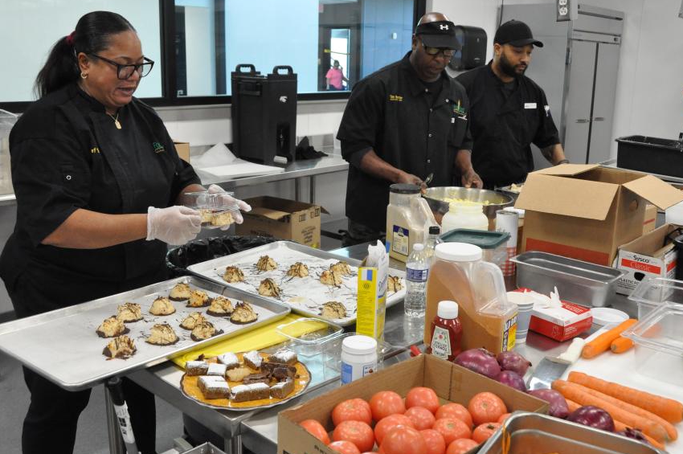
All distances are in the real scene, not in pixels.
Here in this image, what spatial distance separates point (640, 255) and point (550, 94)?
14.9 ft

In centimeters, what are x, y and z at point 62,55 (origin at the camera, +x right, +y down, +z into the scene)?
(-89, -55, 200)

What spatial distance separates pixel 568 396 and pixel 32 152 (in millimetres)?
1611

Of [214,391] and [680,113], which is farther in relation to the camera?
[680,113]

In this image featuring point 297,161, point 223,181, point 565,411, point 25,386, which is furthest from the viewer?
point 297,161

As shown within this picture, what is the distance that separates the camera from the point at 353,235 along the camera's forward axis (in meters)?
3.20

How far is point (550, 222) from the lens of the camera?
7.02ft

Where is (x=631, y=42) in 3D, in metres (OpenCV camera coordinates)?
(3.39, -2.14, 7.26)

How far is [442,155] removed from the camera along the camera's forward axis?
3.45 metres

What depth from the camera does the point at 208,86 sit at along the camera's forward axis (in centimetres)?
505

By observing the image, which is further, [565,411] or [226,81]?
[226,81]

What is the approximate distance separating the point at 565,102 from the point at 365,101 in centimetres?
359

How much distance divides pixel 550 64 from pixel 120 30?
16.4ft

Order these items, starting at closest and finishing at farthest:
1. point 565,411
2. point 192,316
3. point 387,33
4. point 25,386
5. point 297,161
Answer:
point 565,411 → point 192,316 → point 25,386 → point 297,161 → point 387,33

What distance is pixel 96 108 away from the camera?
2032mm

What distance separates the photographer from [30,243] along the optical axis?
2011 millimetres

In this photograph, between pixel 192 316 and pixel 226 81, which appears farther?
pixel 226 81

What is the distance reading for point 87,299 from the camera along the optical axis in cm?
207

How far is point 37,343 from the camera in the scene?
65.2 inches

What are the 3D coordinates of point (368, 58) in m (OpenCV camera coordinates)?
(0.27, -1.67, 6.20)

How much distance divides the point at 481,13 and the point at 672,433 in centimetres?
599

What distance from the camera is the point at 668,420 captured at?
4.22 ft

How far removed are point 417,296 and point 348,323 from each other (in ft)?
0.75
